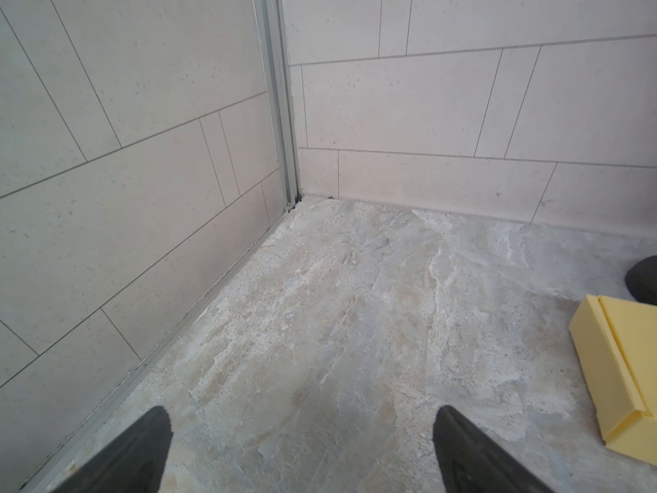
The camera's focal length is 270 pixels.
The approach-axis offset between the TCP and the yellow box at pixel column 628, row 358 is 8.2 centimetres.
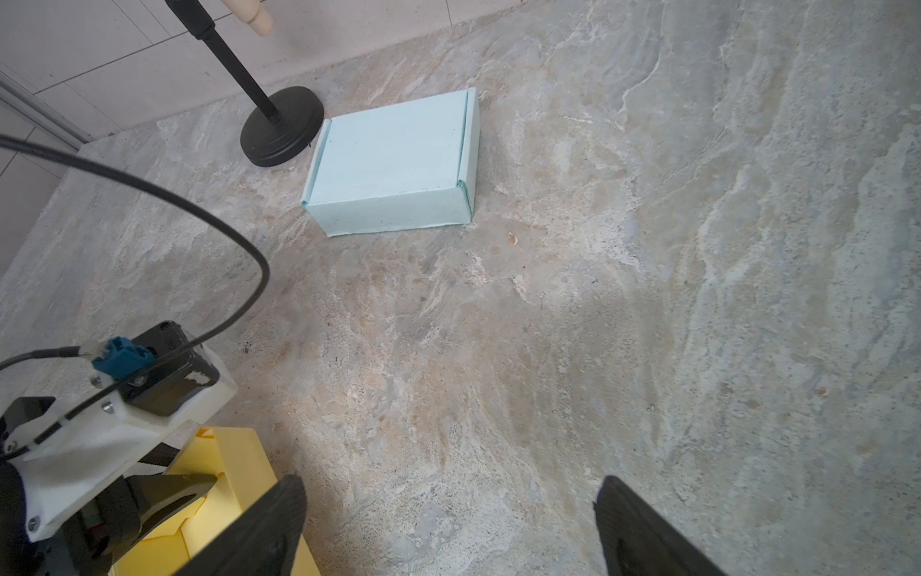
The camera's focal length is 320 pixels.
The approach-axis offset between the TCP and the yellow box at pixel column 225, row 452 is 9.6 centimetres.
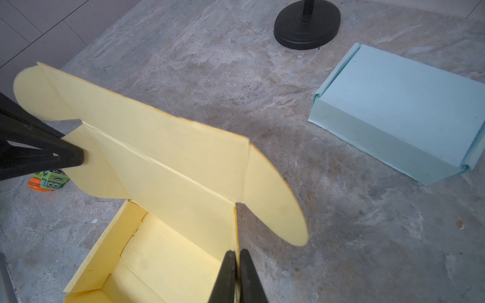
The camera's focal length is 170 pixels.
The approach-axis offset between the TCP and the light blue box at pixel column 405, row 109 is 12.8 centimetres.
